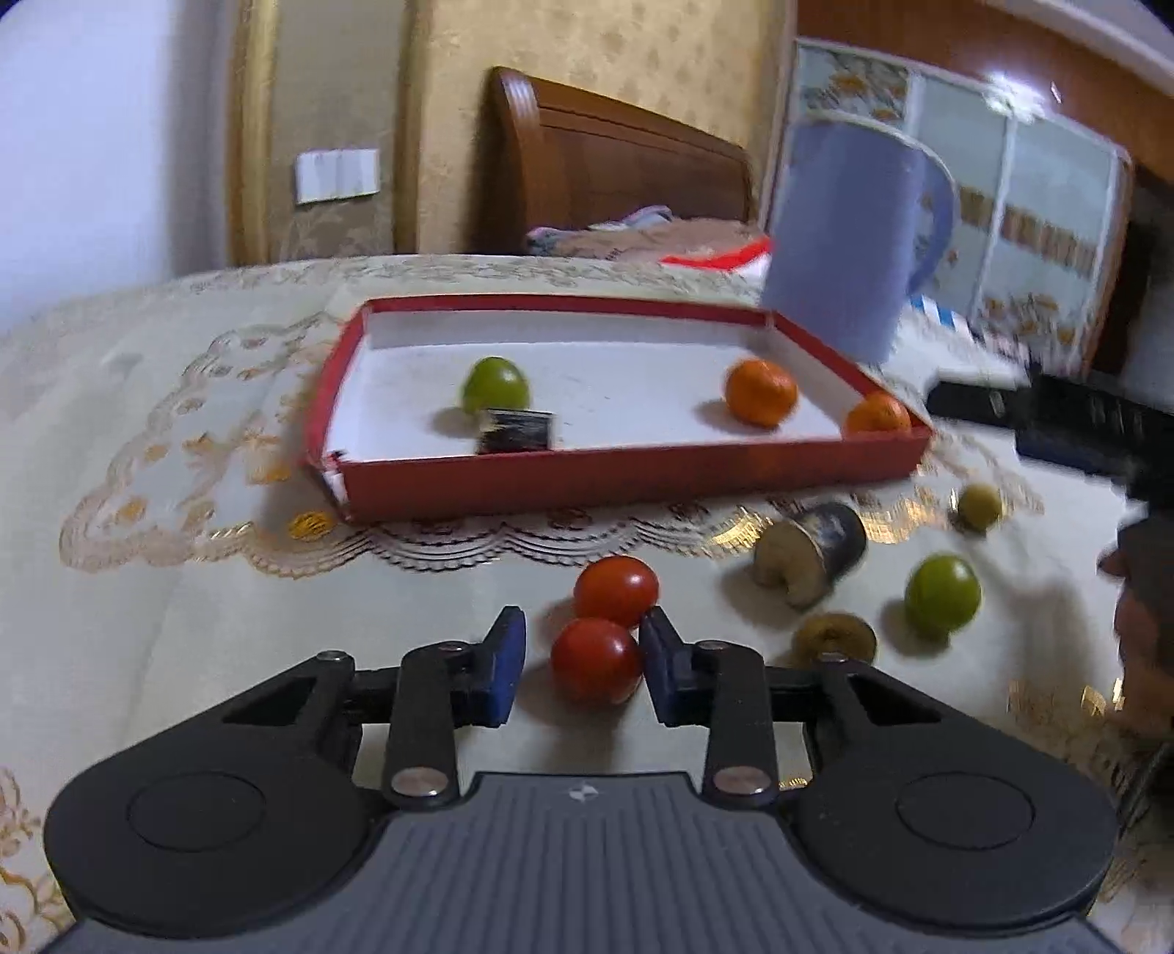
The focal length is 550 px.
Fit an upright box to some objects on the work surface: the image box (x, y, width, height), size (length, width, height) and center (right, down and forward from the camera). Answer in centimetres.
- red cherry tomato: [550, 618, 93, 86], [2.3, 1.4, 3.0], [0.1, 5.6, 14.3] cm

